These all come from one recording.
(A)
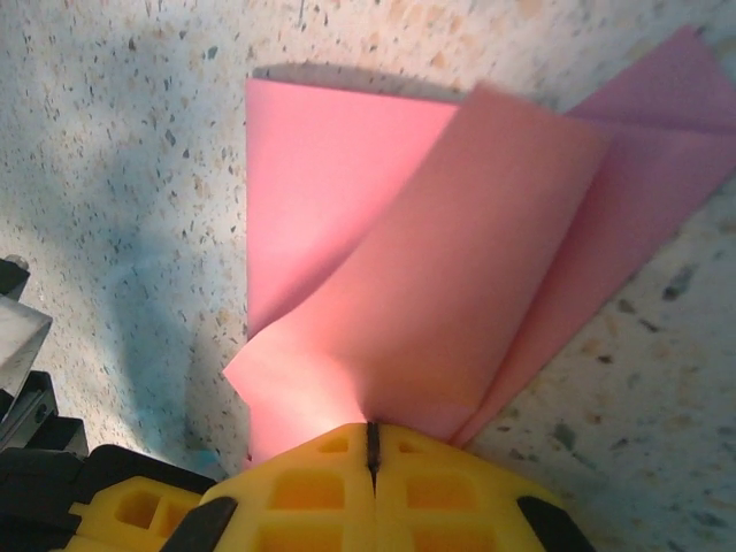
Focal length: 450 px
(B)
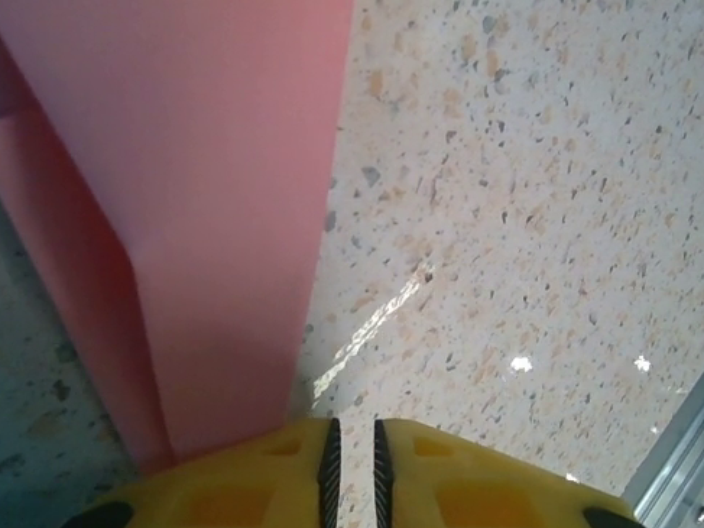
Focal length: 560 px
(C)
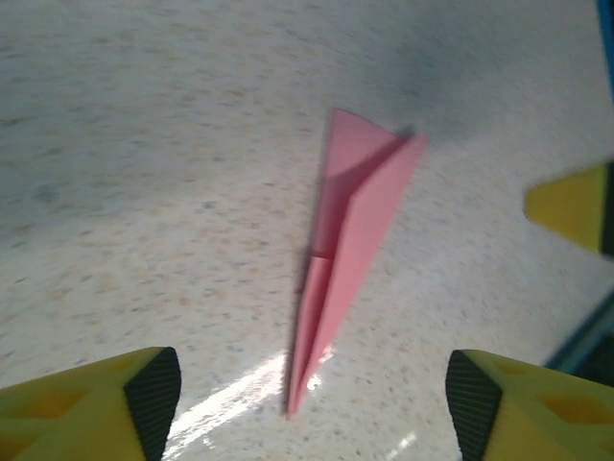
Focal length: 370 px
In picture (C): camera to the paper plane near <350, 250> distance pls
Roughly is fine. 0.23 m
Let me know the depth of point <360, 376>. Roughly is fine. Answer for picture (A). 0.09 m
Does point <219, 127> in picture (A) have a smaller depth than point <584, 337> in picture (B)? yes
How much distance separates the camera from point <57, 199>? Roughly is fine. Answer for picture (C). 0.17 m
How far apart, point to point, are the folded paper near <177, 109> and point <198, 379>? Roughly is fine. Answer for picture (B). 0.03 m
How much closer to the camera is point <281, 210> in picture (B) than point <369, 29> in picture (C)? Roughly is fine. 0.20 m
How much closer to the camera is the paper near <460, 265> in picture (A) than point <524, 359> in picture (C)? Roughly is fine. 0.29 m
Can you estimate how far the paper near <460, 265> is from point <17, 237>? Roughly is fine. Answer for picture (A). 0.25 m
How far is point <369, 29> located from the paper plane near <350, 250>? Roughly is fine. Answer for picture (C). 0.16 m
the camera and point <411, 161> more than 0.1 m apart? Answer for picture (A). no
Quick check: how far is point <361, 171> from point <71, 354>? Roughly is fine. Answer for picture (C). 0.20 m
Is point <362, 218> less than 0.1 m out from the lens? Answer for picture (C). no
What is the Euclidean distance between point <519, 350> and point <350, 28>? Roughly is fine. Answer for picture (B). 0.09 m
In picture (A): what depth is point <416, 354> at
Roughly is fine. 0.08 m
